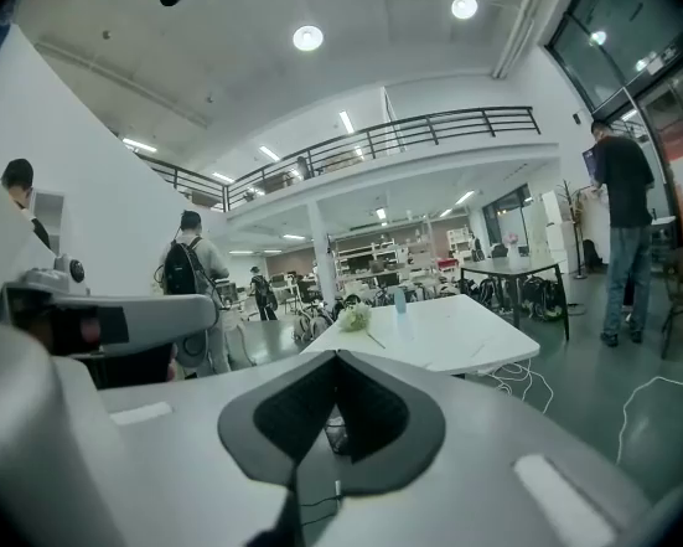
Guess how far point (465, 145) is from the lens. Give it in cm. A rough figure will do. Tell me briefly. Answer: Around 244 cm.
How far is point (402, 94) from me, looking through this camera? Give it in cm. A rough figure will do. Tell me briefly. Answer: Around 292 cm.
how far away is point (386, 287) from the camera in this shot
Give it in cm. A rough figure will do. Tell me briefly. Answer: Estimated at 307 cm.
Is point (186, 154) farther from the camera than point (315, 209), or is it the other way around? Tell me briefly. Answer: I think point (186, 154).
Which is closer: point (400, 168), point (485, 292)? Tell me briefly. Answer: Should be point (485, 292).
